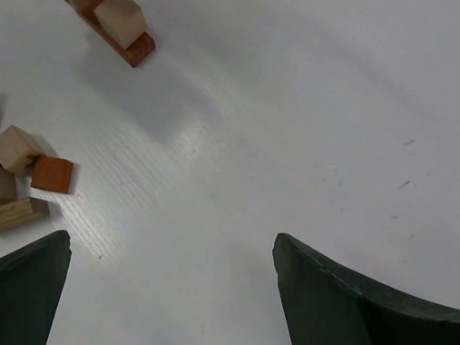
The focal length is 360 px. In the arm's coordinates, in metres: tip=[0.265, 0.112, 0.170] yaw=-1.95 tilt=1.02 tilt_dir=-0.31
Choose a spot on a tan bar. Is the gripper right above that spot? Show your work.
Tan bar: at (8, 215)
Where the gripper would land: (199, 244)
Offset right in the image ≈ -0.158 m
Offset up in the image ≈ 0.022 m
Image right, in the arm's axes = (cos(yaw), sin(yaw)) = (cos(-1.95), sin(-1.95)) = (-0.370, -0.929)
Image up, in the arm's axes = (-sin(yaw), cos(yaw)) = (0.929, -0.370)
Move = offset right · image right + offset up · image up = -0.158 · (-0.370, -0.929) + 0.022 · (0.929, -0.370) = (0.079, 0.139) m
Goal = tip + move = (0.265, 0.112) + (0.079, 0.139) = (0.344, 0.251) m
Length of the move = √(0.079² + 0.139²) = 0.160 m
Lined up (within 0.02 m)? 0.160 ≥ 0.02, so no
